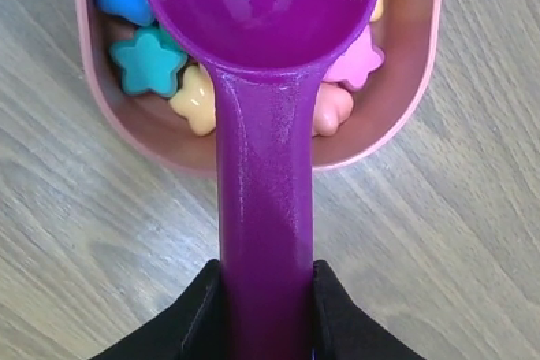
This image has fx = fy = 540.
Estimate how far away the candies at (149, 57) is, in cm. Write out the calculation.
Physical size: about 2.2 cm
Opposite edges: (139, 29), (163, 96)
Apparent size = sqrt((163 - 139)^2 + (96 - 29)^2) = 71 px
Depth = focal length * physical size / apparent size = 540 * 2.2 / 71 = 16.7 cm
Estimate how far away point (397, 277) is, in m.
0.25
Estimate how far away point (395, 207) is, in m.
0.23
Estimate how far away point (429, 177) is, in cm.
23.1
